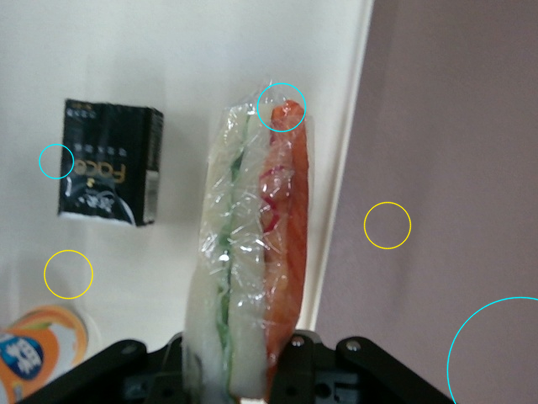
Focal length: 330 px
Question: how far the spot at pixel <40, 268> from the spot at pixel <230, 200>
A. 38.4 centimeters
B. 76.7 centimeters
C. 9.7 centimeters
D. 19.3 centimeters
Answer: D

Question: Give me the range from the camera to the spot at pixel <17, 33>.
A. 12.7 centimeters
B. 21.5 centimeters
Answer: B

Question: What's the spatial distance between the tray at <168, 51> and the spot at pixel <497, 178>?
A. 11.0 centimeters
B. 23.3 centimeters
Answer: B

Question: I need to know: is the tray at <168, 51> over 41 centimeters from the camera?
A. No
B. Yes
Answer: A

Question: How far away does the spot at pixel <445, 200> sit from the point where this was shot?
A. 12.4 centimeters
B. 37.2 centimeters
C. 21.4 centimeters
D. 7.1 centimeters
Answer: C

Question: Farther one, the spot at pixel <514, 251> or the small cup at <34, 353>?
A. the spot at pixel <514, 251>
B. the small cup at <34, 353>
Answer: A

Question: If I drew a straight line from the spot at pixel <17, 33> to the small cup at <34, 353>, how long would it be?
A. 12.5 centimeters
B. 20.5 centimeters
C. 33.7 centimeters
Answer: B

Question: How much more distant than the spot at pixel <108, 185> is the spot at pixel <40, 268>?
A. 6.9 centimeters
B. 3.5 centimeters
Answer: B

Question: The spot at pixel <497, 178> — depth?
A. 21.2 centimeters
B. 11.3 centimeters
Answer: A

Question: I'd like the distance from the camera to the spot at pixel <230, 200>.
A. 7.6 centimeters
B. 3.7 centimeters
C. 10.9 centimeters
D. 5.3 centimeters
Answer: C

